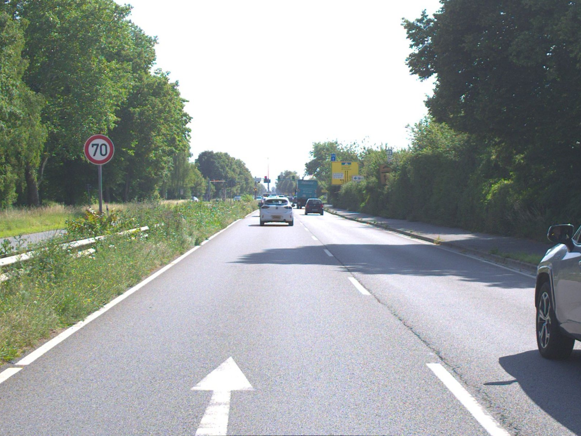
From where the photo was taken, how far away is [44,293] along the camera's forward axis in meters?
14.2

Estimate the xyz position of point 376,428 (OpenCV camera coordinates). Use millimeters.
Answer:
(578, 1409, 8389)

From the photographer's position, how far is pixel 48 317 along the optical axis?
12.9 metres

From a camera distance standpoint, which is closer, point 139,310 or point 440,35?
point 139,310

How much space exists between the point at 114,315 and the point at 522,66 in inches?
1033

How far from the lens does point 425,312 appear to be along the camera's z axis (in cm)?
1650

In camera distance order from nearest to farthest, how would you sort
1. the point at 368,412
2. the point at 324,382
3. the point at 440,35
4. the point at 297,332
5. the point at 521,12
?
the point at 368,412 → the point at 324,382 → the point at 297,332 → the point at 521,12 → the point at 440,35

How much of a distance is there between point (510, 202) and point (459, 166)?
53.2ft

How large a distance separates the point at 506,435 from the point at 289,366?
3.55 meters

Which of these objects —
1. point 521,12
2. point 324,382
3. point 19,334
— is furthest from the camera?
point 521,12

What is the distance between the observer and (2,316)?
12.1 m

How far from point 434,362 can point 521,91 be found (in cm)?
2883

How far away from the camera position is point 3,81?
57.2 meters

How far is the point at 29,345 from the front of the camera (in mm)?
11845

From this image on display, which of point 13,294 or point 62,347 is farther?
point 13,294

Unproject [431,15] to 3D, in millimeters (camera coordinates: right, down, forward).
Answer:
(4580, -6513, 40272)

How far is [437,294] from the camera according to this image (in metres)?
19.7

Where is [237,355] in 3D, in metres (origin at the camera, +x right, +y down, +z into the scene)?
(-0.51, 1.32, 11.98)

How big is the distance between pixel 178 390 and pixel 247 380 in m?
0.72

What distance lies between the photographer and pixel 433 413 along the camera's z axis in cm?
884

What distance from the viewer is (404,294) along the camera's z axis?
1964cm

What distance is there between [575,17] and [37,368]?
24284mm
